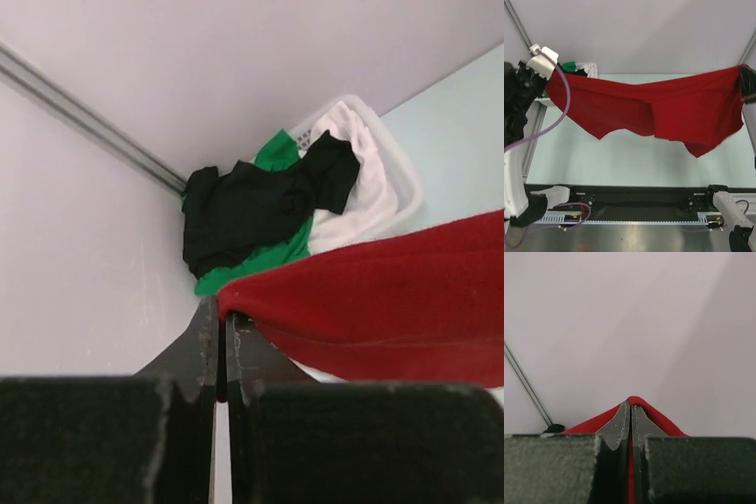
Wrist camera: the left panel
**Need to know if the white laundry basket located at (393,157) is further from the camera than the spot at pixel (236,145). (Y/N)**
N

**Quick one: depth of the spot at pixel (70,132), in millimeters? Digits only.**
564

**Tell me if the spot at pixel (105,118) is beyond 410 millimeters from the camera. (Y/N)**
Y

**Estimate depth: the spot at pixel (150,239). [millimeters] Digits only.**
616

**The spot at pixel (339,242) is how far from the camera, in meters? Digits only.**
0.628

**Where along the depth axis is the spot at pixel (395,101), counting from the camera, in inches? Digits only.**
27.3

